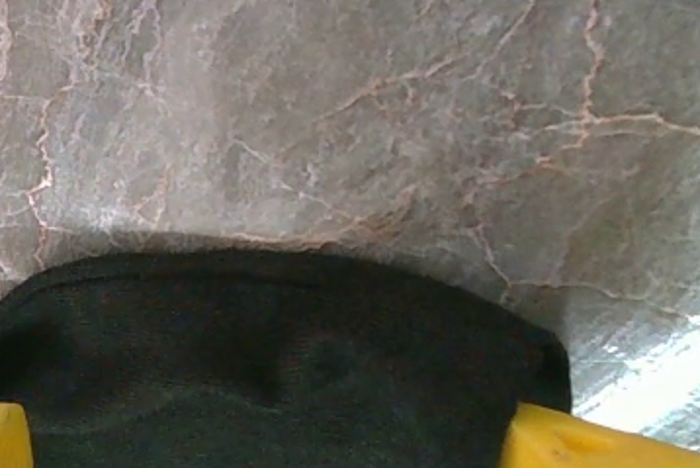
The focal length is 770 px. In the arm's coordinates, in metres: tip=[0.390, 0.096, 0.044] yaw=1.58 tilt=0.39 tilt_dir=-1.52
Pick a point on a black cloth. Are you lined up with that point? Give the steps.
Black cloth: pixel (270, 429)
Spot straight below the gripper: (298, 351)
Offset right in the picture: about -0.004 m
Offset up in the picture: about -0.016 m
Picture right, in the arm's axes = (cos(yaw), sin(yaw)) = (cos(1.58), sin(1.58)) = (-0.009, 1.000)
Picture up, in the arm's axes = (-sin(yaw), cos(yaw)) = (-1.000, -0.009)
Move = offset right * picture right + offset up * picture up = -0.004 * (-0.009, 1.000) + (-0.016) * (-1.000, -0.009) = (0.016, -0.004) m
New position = tip + move = (0.390, 0.096) + (0.016, -0.004) = (0.406, 0.092) m
Distance to move = sqrt(0.016^2 + (-0.004)^2) = 0.016 m
Lined up (within 0.02 m)? 0.016 < 0.02, so yes
